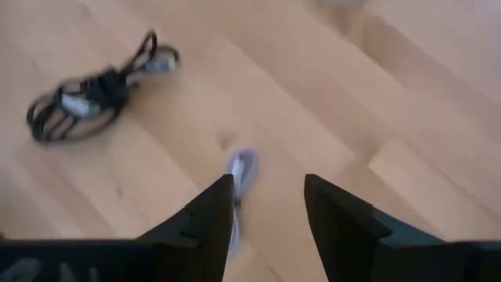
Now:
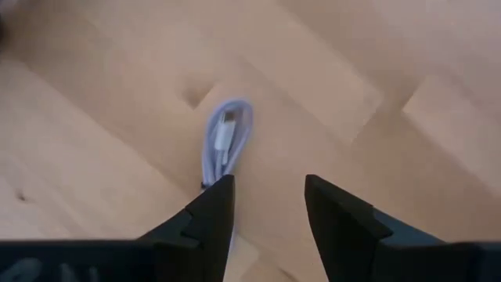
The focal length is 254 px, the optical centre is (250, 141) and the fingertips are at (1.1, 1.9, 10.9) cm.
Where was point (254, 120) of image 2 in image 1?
[259, 164]
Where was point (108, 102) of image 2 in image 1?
[175, 141]
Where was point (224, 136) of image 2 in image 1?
[238, 168]
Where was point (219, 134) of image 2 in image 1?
[235, 165]
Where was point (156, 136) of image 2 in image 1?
[198, 165]
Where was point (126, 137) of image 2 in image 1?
[182, 164]
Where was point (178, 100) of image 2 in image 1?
[214, 143]
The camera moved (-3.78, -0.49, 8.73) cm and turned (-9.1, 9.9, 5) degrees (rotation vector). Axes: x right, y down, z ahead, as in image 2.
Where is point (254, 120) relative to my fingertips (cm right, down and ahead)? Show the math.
Same point in image 1: (259, 164)
Lens distortion: small
With the camera's turn undone = (259, 164) rotated by (9.1, -9.9, -5) degrees = (215, 125)
Disparity in x = 215 - 254 = -39 px
Pixels from centre = 215 - 250 = -35 px
Depth = (focal length · move right - pixels from centre · move ahead) / disparity = (254 · (-3.78) - (-35) · 8.73) / (-39) = (-960.12 - (-305.55)) / (-39) = -654.57 / (-39) = 16.8 cm
Right of the camera = (x - centre x) · depth / focal length = (254 - 250) · 16.8 / 254 = 0.3 cm
Down from the camera = (y - centre y) · depth / focal length = (120 - 141) · 16.8 / 254 = -1.4 cm
From the fingertips = (right, down, depth) - fingertips = (0.3, -1.4, 16.8) - (1.1, 1.9, 10.9) = (-0.8, -3.3, 5.9) cm
Between the fingers? no
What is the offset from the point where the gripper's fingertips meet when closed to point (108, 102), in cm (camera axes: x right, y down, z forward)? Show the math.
Same point in image 1: (175, 141)
Lens distortion: small, but the shift is too small to rely on once the turn is undone
Depth ≈ 17.0 cm
Right of the camera = (x - centre x) · depth / focal length = (108 - 250) · 17.0 / 254 = -9.5 cm
Down from the camera = (y - centre y) · depth / focal length = (102 - 141) · 17.0 / 254 = -2.6 cm
From the fingertips = (right, down, depth) - fingertips = (-9.5, -2.6, 17.0) - (1.1, 1.9, 10.9) = (-10.6, -4.5, 6.1) cm
Between the fingers? no
